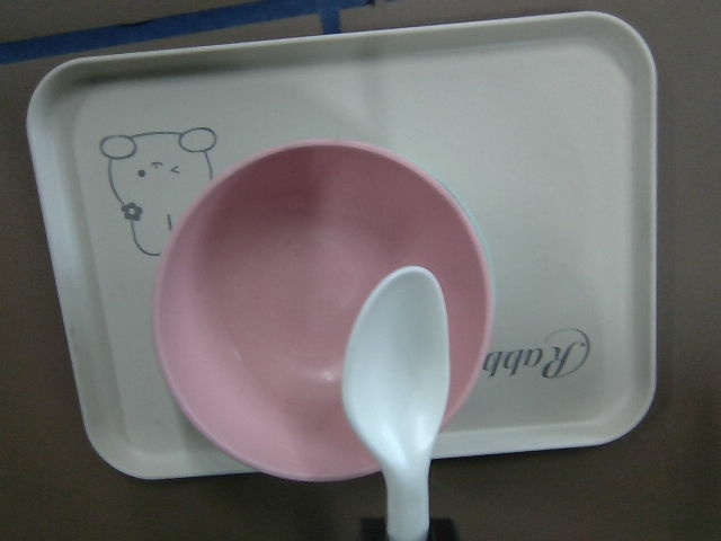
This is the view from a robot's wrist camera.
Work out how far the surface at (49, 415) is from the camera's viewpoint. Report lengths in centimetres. 29.4 cm
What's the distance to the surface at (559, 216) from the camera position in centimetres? 27.2 cm
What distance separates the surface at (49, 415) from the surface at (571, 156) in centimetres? 31.8 cm
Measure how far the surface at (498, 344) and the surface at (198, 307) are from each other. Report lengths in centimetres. 15.8 cm
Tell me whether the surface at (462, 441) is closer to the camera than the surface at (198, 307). No
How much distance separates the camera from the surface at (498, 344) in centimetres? 28.3 cm
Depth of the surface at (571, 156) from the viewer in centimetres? 26.6 cm
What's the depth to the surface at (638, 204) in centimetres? 27.0 cm
